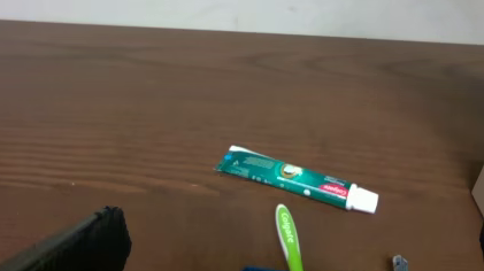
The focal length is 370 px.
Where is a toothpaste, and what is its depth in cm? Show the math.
Location: (245, 164)
Endpoints: (224, 157), (376, 203)
Apparent size = √((376 − 224)² + (203 − 157)²) = 159 px
Actual size ≈ 14.1 cm
Depth = focal length × actual size / apparent size = 370 × 14.1 / 159 = 32.8 cm
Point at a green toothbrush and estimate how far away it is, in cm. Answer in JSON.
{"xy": [284, 218], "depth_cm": 28.0}
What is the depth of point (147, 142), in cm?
36.5
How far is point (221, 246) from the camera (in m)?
0.275
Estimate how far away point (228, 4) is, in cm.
58.7
